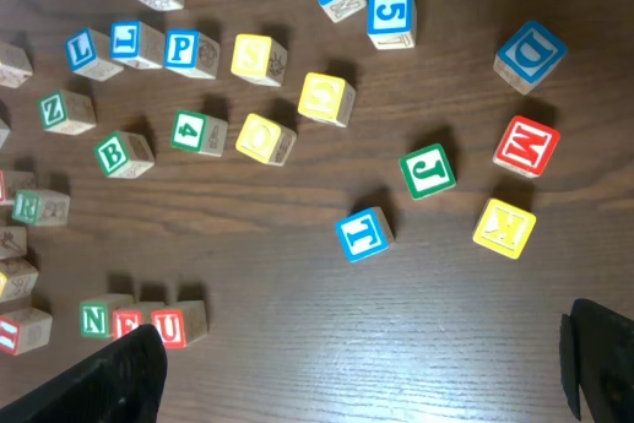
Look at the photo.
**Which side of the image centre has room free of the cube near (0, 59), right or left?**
Right

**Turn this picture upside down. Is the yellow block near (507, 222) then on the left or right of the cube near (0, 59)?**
Left

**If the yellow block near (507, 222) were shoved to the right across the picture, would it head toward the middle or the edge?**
The edge

